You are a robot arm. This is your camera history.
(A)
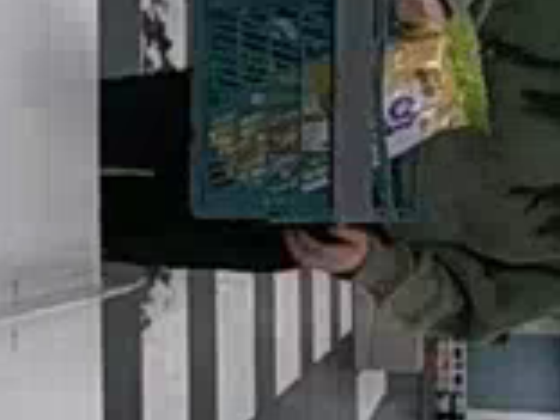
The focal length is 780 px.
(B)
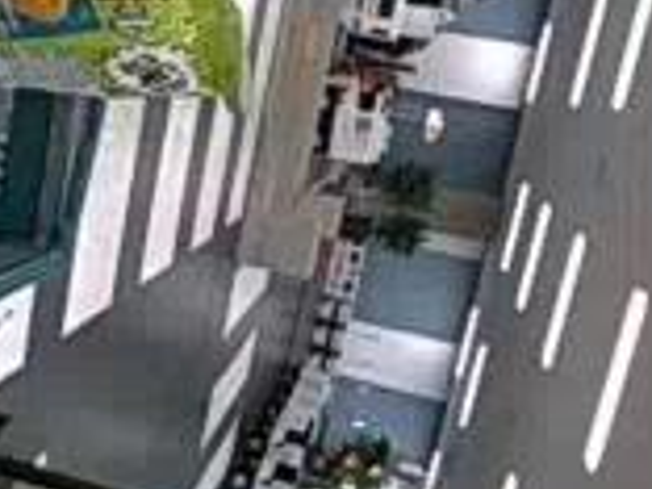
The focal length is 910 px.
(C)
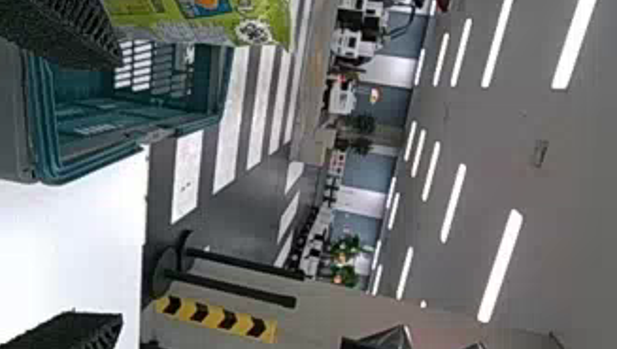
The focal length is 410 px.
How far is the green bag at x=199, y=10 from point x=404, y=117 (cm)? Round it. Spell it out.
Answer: one thousand four hundred sixty centimetres
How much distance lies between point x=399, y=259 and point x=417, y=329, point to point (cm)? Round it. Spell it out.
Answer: seven hundred forty-four centimetres
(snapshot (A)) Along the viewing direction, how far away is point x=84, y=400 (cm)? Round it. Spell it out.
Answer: sixty-nine centimetres
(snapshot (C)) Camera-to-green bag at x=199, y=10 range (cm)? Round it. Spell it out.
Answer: thirty-seven centimetres
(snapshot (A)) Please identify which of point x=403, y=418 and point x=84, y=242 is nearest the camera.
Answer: point x=84, y=242
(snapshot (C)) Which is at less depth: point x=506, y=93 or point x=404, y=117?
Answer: point x=506, y=93
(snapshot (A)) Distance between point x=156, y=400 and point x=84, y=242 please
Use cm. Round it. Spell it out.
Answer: two hundred eight centimetres
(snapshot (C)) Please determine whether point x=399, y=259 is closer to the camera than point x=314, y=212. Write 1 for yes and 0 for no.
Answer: 1
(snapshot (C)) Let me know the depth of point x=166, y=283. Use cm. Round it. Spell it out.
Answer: two hundred fifty-eight centimetres
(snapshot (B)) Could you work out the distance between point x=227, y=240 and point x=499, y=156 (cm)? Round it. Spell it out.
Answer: nine hundred fourteen centimetres
